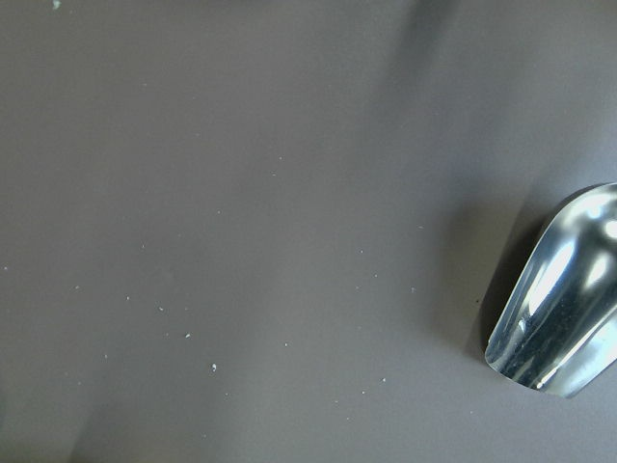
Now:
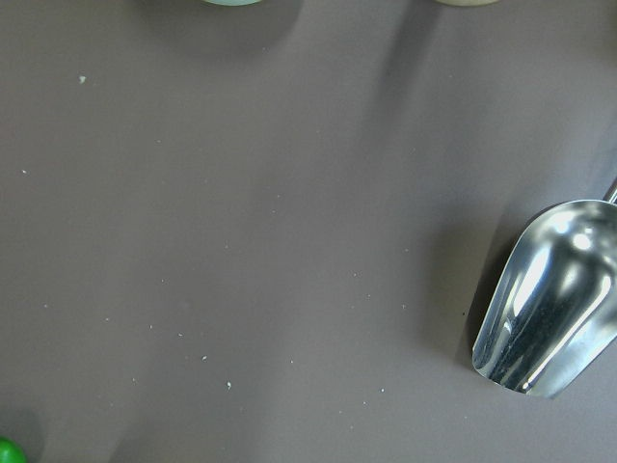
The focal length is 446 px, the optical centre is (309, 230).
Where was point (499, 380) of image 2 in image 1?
[512, 375]
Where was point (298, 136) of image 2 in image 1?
[307, 90]
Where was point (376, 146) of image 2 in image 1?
[395, 107]
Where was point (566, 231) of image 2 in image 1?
[599, 216]
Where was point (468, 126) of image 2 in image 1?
[498, 93]
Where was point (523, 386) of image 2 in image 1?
[538, 384]
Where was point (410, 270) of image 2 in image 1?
[423, 250]
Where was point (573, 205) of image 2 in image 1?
[609, 188]
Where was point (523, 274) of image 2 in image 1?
[549, 261]
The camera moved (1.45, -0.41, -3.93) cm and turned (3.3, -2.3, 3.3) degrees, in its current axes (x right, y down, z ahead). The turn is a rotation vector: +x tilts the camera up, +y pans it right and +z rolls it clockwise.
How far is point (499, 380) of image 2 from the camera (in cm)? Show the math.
Same point in image 1: (512, 375)
Lens distortion: small
With the camera's turn undone = (512, 375) rotated by (-3.3, 2.3, -3.3) degrees = (548, 394)
Disparity in x = 548 − 499 = 49 px
Pixels from centre = 548 − 309 = 239 px
Depth = (focal length × move right − pixels from centre × move ahead) / disparity = (446 × 1.45 − 239 × (-3.93)) / 49 = (646.7 − (-939.27)) / 49 = 1585.97 / 49 = 32.4 cm
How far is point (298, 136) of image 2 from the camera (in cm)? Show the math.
Same point in image 1: (307, 90)
Lens distortion: small
With the camera's turn undone = (307, 90) rotated by (-3.3, 2.3, -3.3) degrees = (318, 118)
Disparity in x = 318 − 298 = 20 px
Pixels from centre = 318 − 309 = 9 px
Depth = (focal length × move right − pixels from centre × move ahead) / disparity = (446 × 1.45 − 9 × (-3.93)) / 20 = (646.7 − (-35.37)) / 20 = 682.07 / 20 = 34.1 cm
